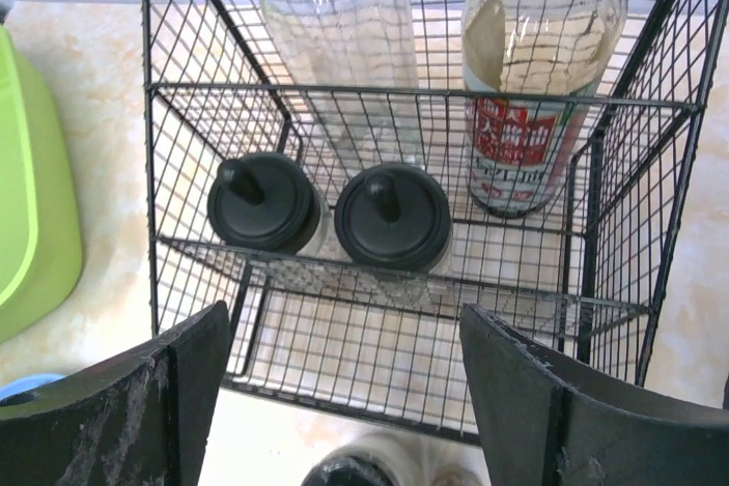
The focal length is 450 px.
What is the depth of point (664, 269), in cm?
18.5
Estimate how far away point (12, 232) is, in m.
0.48
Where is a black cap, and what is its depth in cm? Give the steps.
Location: (393, 209)
Edge pixels: (335, 217), (450, 217)
Size in pixels = 450 - 335 = 115 px
Real size: about 6.2 cm
Distance = focal length * real size / size in pixels = 450 * 6.2 / 115 = 24.3 cm
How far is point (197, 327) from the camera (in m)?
0.12
